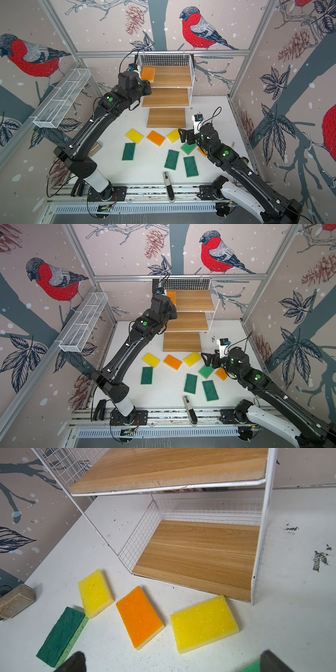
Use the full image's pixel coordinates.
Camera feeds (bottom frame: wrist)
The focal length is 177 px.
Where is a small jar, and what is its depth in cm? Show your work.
Position in the image: (12, 602)
Edges: (5, 595), (17, 613)
Size in pixels = √((17 − 5)² + (613 − 595)²) = 22 px
Physical size ≈ 6.3 cm
Depth = focal length × physical size ÷ size in pixels = 177 × 6.3 ÷ 22 = 50.7 cm
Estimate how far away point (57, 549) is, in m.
0.67
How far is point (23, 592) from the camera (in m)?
0.51
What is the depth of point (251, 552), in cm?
39.2
